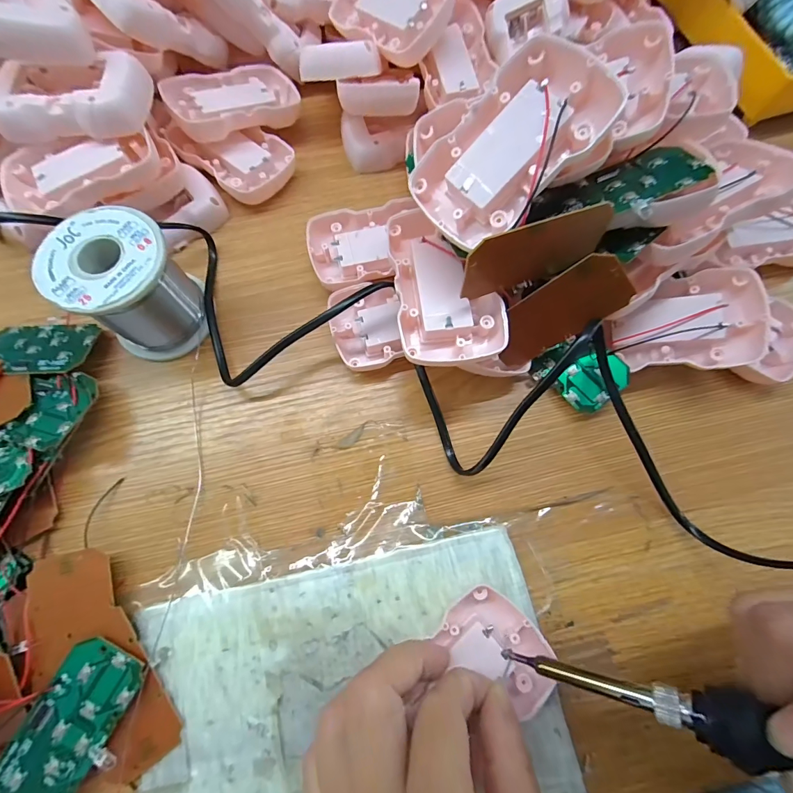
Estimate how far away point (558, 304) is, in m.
0.205
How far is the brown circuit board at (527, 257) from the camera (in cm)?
18.6
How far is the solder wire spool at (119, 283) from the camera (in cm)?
22.4
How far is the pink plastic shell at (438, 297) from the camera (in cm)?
20.9
